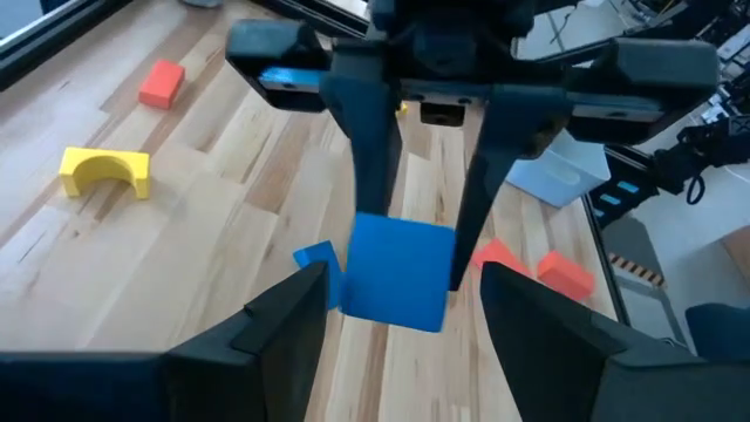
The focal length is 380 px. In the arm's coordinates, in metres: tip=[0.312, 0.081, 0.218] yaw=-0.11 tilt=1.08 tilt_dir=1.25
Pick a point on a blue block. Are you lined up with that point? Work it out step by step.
Blue block: pixel (399, 270)
Spot straight below the gripper: (412, 280)
Offset right in the picture ~ -0.003 m
Offset up in the picture ~ 0.003 m
Picture right, in the arm's axes = (cos(yaw), sin(yaw)) = (cos(-0.11), sin(-0.11)) = (0.994, -0.110)
Picture up, in the arm's axes = (-sin(yaw), cos(yaw)) = (0.110, 0.994)
Move = offset right * picture right + offset up * picture up = -0.003 * (0.994, -0.110) + 0.003 * (0.110, 0.994) = (-0.003, 0.003) m
Target = tip + move = (0.312, 0.081) + (-0.003, 0.003) = (0.309, 0.084) m
Length of the move = sqrt((-0.003)**2 + 0.003**2) = 0.004 m
Lined up (within 0.02 m)? 0.004 < 0.02, so yes
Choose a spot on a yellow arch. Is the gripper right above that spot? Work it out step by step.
Yellow arch: pixel (106, 172)
Spot straight below the gripper: (412, 280)
Offset right in the picture ~ -0.187 m
Offset up in the picture ~ 0.188 m
Picture right, in the arm's axes = (cos(yaw), sin(yaw)) = (cos(-0.11), sin(-0.11)) = (0.994, -0.110)
Picture up, in the arm's axes = (-sin(yaw), cos(yaw)) = (0.110, 0.994)
Move = offset right * picture right + offset up * picture up = -0.187 * (0.994, -0.110) + 0.188 * (0.110, 0.994) = (-0.165, 0.207) m
Target = tip + move = (0.312, 0.081) + (-0.165, 0.207) = (0.147, 0.288) m
Length of the move = sqrt((-0.165)**2 + 0.207**2) = 0.265 m
Lined up (within 0.02 m)? 0.265 >= 0.02, so no
